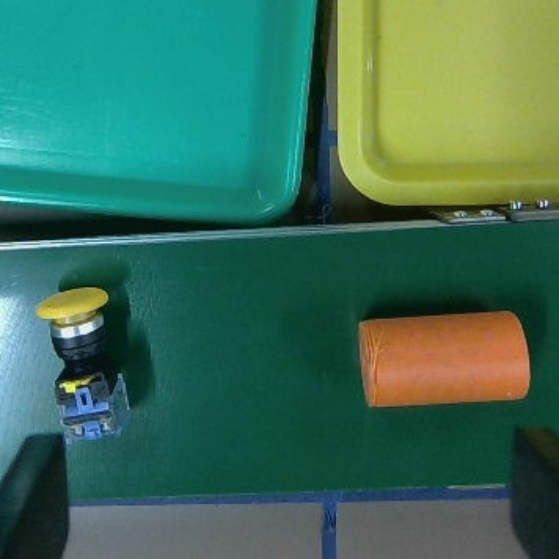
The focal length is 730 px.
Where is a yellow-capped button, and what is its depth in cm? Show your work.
Pixel: (66, 308)
Opposite edges: (36, 312), (107, 300)
Size in pixels = √((107 − 36)² + (312 − 300)²) = 72 px
Physical size ≈ 3.8 cm
Depth = focal length × physical size ÷ size in pixels = 730 × 3.8 ÷ 72 = 38.5 cm
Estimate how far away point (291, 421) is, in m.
0.41
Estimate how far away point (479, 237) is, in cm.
40.0
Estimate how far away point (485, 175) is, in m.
0.45
